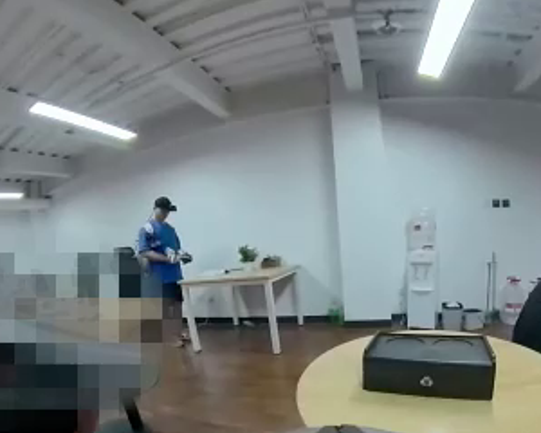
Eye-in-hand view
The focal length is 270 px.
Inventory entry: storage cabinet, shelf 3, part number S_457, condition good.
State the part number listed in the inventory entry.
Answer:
The part number is S_457.
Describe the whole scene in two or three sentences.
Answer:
A person in a blue shirt and dark cap stands beside a wooden-topped table with white legs and a green plant on it, in a room with white walls and a brown floor. In the foreground, a black box sits on a round, light-colored table, and a water dispenser stands against the wall behind it. Bright strip lights hang from the ceiling, and part of the left side is pixelated.
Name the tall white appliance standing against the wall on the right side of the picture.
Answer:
A water dispenser
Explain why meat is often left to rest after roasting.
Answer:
Resting lets the juices settle back through the meat, so less runs out when it is carved.
what is distance between the box near (426,363) and the point at (513,406)
Report lengths in m.
Answer:
0.18
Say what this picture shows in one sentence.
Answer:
The picture shows an indoor room with a person standing by a table, a black box on a round table in front, and a water dispenser by the wall.
